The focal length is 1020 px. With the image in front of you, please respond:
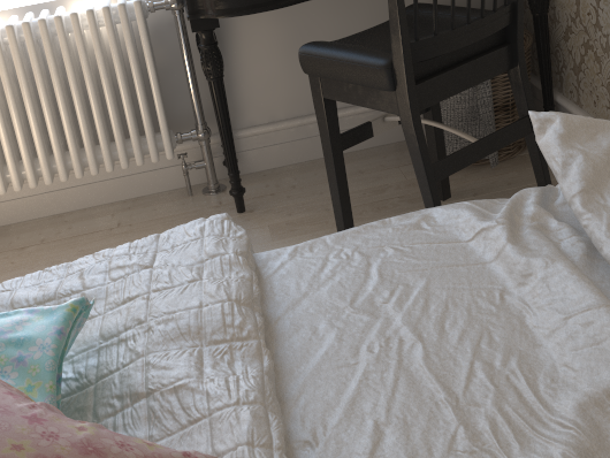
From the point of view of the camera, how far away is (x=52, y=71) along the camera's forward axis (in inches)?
119

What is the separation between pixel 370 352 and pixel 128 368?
1.08 ft

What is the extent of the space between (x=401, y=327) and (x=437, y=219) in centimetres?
33

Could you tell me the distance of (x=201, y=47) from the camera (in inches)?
114

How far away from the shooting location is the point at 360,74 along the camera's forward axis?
7.85ft

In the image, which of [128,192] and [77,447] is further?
[128,192]

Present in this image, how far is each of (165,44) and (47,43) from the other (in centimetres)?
39

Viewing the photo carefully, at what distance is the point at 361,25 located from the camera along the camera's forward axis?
3.28 meters

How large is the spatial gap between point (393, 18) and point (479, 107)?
0.82m

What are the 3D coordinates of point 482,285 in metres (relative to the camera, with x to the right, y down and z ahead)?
(0.27, 0.08, 1.56)

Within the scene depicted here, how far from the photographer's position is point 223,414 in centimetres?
127

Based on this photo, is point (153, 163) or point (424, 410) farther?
point (153, 163)

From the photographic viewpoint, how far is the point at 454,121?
307 centimetres

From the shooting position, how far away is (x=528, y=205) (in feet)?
5.65

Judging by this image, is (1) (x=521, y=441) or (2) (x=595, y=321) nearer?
(1) (x=521, y=441)

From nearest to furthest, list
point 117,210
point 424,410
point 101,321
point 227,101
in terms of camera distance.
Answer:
point 424,410, point 101,321, point 227,101, point 117,210

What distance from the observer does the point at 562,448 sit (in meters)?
1.19

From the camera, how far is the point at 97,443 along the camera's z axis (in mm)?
1109

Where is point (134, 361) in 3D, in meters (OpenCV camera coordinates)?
(-0.23, 0.18, 1.43)

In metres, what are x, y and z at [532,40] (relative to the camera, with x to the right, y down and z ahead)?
(0.70, -0.58, 3.07)

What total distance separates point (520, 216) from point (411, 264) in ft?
0.68

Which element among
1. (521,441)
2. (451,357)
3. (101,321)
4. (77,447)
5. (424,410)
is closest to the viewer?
(77,447)

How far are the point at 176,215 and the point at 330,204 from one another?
492mm
